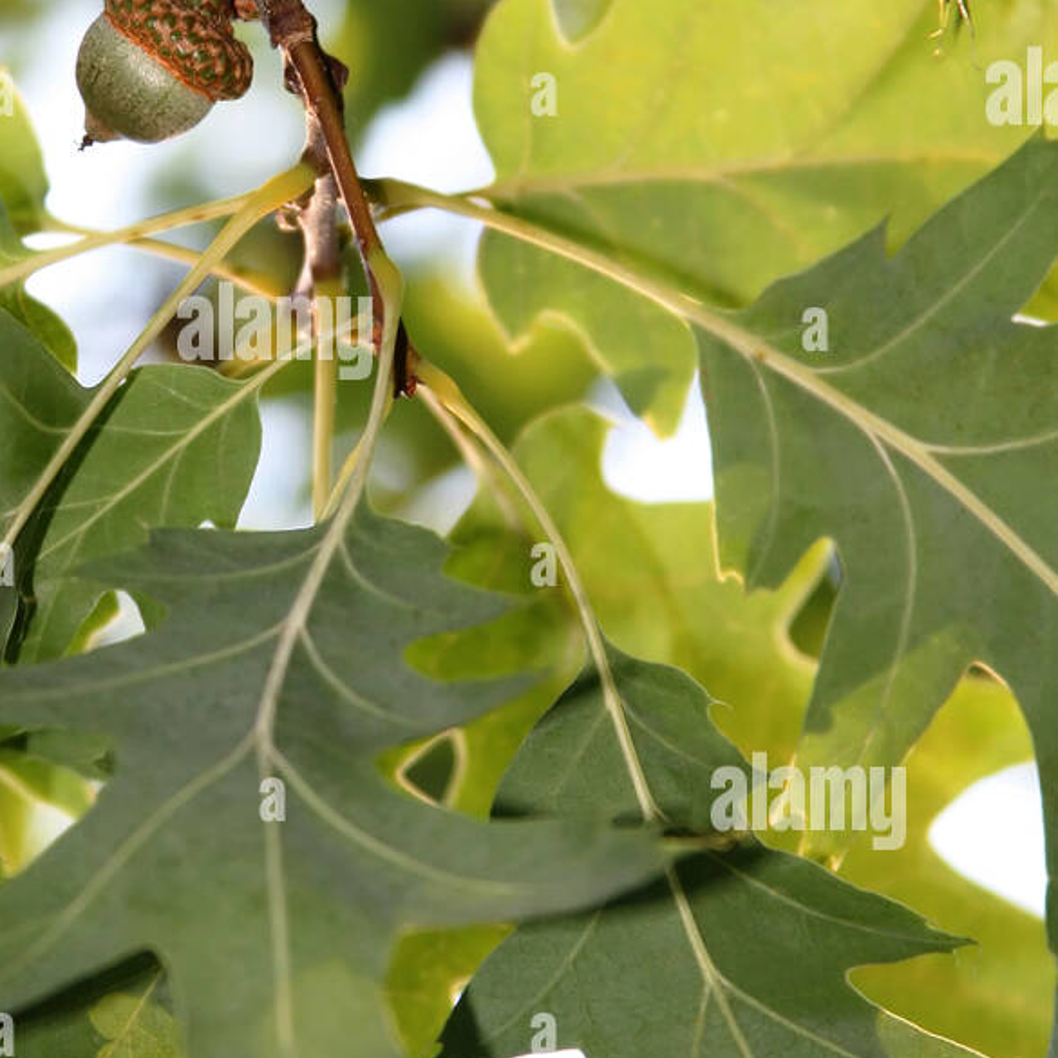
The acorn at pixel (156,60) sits 13 inches from the camera.
